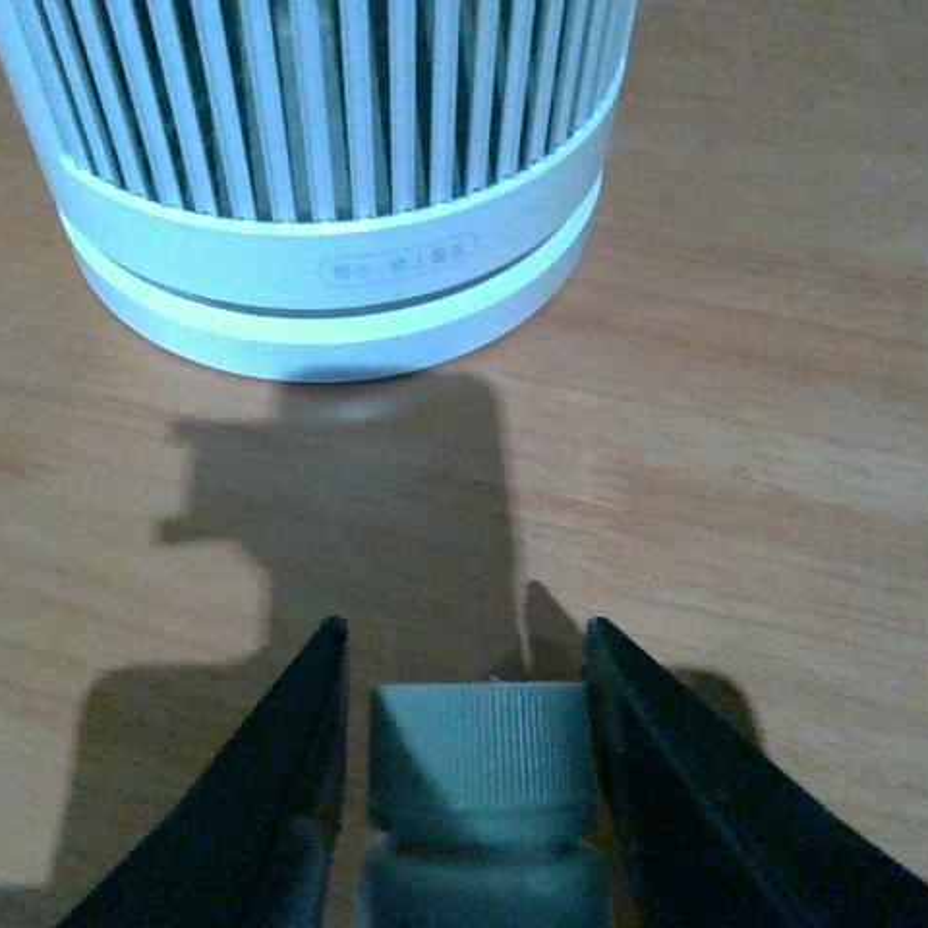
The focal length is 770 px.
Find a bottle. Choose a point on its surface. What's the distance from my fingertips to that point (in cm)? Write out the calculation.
Where the fingertips would meet: pixel (457, 646), depth ~ 10.0 cm
Bottle: pixel (484, 791), depth ~ 8.4 cm
Ahead = object depth - fingertip depth = 8.4 - 10.0 = -1.6 cm
Right of the fingertips ~ 0.2 cm
Down from the fingertips ~ 1.2 cm
Distance = sqrt(ahead**2 + right**2 + down**2) = sqrt((-1.6)**2 + 0.2**2 + 1.2**2) = 2.0 cm
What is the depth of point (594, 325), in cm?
16.5
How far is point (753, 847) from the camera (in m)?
0.064
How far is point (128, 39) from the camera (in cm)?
11.1
